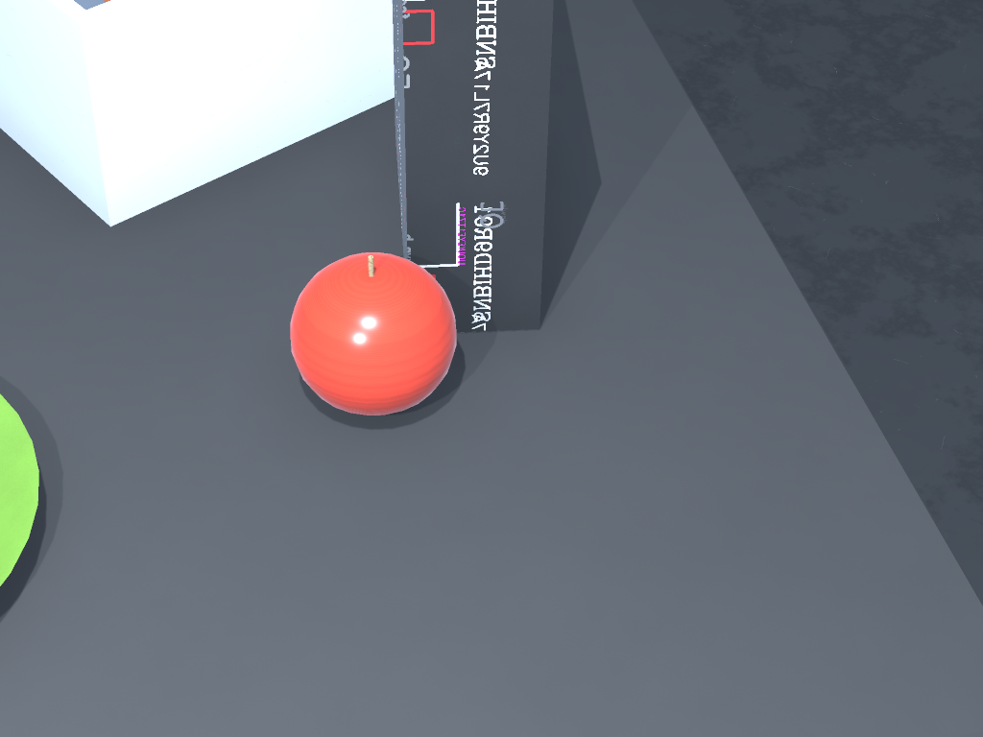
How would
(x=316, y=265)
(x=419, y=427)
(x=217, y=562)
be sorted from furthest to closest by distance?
1. (x=316, y=265)
2. (x=419, y=427)
3. (x=217, y=562)

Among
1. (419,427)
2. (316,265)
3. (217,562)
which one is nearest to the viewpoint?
(217,562)

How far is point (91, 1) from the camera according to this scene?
112.1 cm

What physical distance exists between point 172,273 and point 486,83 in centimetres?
21.4

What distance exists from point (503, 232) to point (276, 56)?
18.8 cm

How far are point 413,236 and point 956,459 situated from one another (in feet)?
4.29

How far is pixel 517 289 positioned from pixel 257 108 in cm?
19.3

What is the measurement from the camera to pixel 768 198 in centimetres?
239.0

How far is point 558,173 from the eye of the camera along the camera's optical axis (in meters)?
1.01

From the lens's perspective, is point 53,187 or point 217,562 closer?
point 217,562

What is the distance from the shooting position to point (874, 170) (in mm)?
2437

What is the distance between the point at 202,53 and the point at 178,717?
0.36 meters

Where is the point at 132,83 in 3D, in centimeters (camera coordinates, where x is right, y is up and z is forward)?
(-17.5, 13.9, 92.8)

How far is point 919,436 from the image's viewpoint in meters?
2.08

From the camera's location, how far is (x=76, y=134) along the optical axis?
0.95 m

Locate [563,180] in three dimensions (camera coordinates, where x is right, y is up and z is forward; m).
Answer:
(0.038, 0.099, 1.003)

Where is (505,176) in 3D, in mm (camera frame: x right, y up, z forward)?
(6, 86, 850)

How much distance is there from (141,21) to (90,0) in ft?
0.75

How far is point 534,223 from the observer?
0.87m

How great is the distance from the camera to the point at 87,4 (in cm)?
111.9

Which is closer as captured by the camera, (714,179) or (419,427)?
(419,427)

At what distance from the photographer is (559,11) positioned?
3.693 feet

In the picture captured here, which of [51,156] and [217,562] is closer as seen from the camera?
[217,562]
